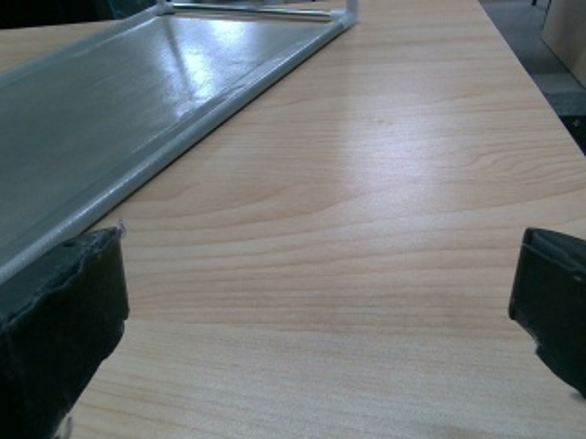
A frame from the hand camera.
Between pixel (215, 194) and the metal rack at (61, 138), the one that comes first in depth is pixel (215, 194).
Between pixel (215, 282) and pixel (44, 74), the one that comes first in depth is pixel (215, 282).
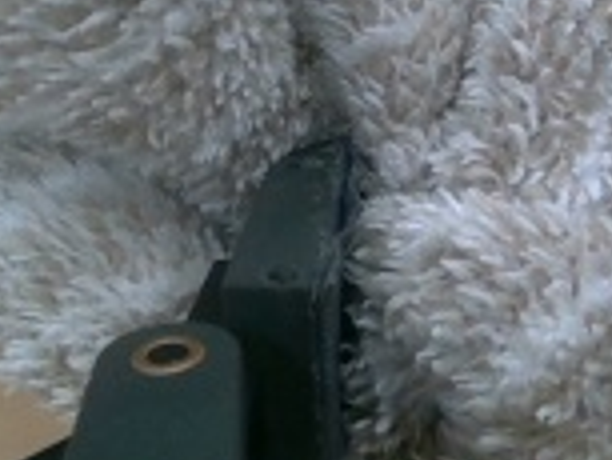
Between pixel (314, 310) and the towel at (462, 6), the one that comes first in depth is pixel (314, 310).
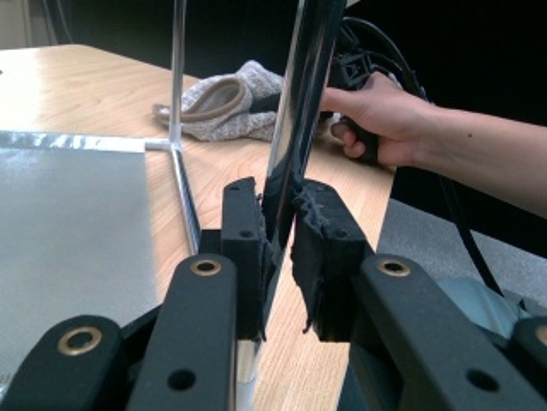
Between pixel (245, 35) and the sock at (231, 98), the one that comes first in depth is the sock at (231, 98).
